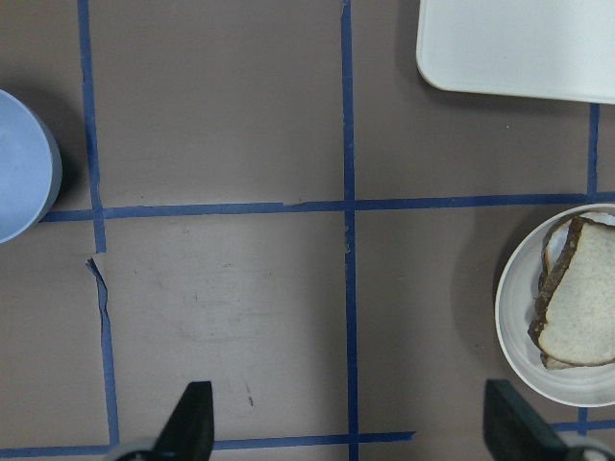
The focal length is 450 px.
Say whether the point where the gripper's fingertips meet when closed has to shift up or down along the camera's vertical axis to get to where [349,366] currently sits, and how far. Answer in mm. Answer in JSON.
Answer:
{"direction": "down", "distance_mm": 78}

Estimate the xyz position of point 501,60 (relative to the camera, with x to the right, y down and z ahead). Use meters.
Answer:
(0.181, -0.163, 0.421)

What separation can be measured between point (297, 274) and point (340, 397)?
0.440 ft

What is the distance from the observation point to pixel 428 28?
415mm

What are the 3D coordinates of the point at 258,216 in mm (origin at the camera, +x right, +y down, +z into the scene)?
(-50, -15, 430)

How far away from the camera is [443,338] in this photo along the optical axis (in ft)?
1.478

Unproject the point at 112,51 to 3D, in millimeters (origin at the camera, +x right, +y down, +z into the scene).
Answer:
(-181, -167, 410)

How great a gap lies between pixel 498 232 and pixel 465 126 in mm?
110

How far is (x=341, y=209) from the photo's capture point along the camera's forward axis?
433 millimetres

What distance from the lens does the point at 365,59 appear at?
1.374 ft

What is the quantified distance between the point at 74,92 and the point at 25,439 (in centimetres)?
34.6

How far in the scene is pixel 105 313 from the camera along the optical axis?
0.434 metres

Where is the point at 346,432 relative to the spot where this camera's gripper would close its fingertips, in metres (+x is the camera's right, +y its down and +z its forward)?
(0.025, 0.148, 0.296)

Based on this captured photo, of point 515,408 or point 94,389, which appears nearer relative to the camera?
point 515,408

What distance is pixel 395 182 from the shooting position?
43.2 cm

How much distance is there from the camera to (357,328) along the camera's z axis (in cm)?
44.5

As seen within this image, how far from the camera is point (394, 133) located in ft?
1.401

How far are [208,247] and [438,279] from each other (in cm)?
22.9

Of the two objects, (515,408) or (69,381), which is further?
(69,381)

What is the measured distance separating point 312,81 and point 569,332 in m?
0.342

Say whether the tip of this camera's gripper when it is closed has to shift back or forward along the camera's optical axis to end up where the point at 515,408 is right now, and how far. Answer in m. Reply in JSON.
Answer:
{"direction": "back", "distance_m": 0.035}

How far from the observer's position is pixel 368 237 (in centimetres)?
43.6

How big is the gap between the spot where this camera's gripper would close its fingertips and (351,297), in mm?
283

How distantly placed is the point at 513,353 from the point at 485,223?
0.132 metres
